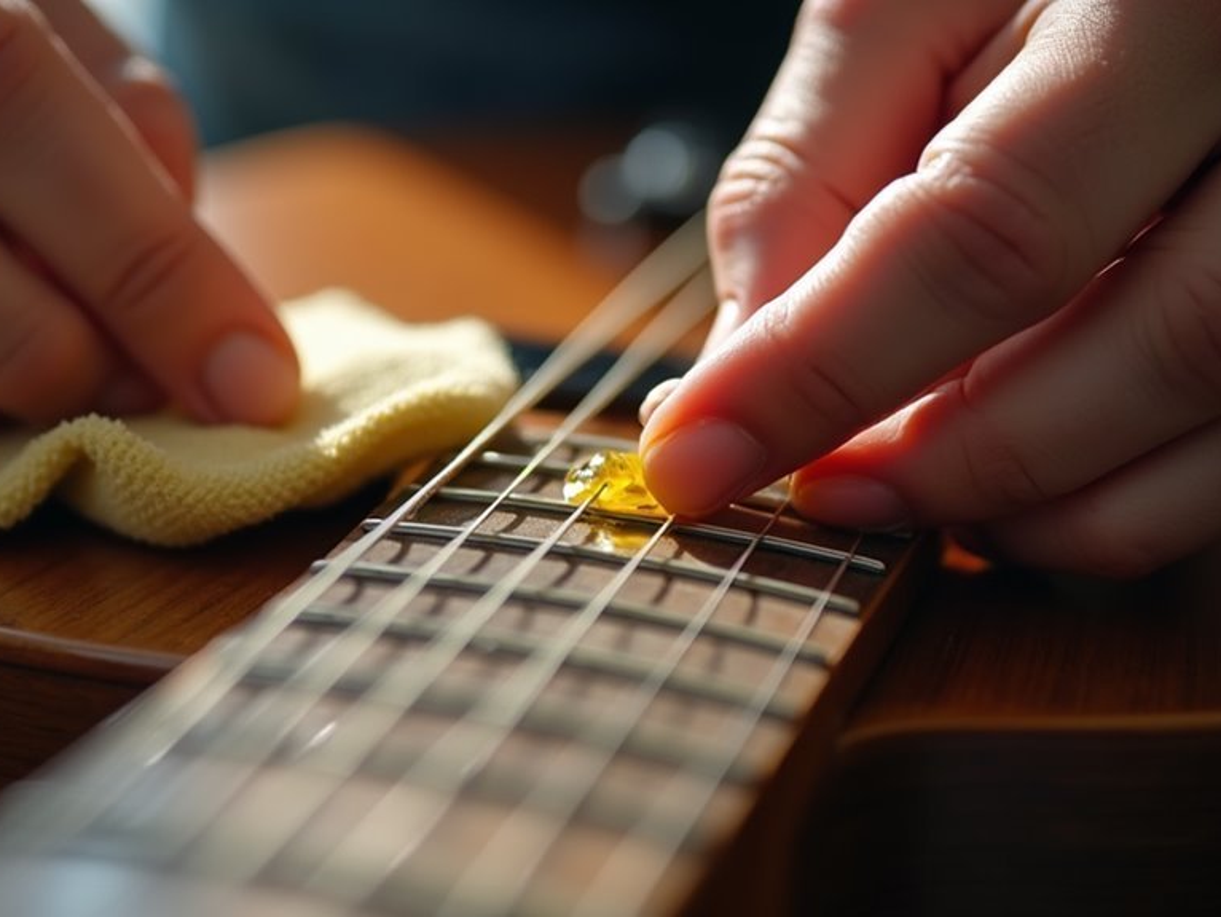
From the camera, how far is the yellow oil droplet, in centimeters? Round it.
29
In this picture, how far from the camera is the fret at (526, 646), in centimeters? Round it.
24
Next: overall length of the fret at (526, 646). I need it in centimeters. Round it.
5
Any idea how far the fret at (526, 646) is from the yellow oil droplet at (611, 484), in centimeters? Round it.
5
